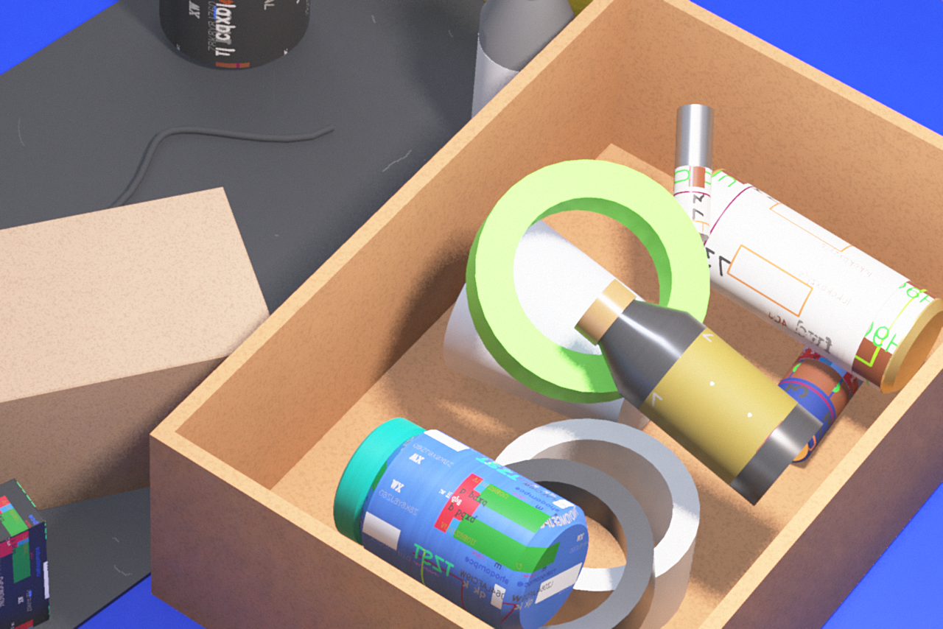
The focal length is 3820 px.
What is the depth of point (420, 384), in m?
1.88
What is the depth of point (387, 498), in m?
1.68
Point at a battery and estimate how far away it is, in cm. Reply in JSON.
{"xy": [695, 163], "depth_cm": 183.3}
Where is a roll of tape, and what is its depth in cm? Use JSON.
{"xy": [566, 194], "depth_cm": 178.8}
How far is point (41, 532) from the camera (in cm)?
172.1
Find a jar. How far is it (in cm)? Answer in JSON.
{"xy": [462, 524], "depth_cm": 166.1}
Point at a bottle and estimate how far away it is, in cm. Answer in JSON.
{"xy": [698, 389], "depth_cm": 172.5}
